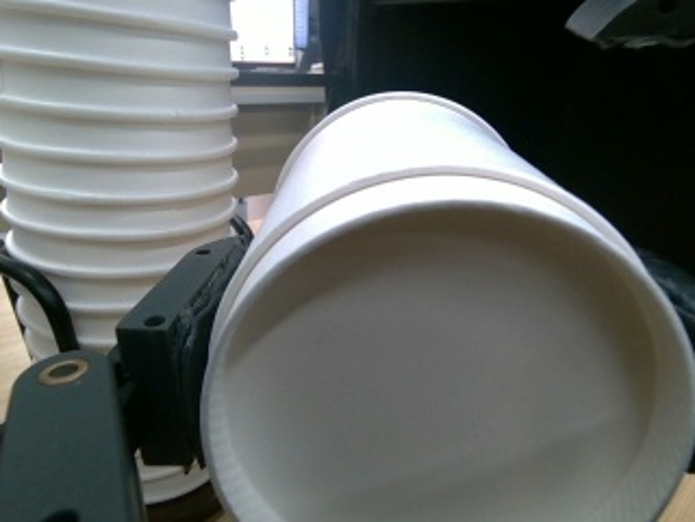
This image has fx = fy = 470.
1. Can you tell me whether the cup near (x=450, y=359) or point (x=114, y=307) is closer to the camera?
cup near (x=450, y=359)
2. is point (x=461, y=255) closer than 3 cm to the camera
no
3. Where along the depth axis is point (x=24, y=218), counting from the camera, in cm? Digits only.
16.9
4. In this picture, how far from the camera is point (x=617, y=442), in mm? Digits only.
69
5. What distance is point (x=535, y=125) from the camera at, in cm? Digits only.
114.9
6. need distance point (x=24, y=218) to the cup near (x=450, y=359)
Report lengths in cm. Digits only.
16.6
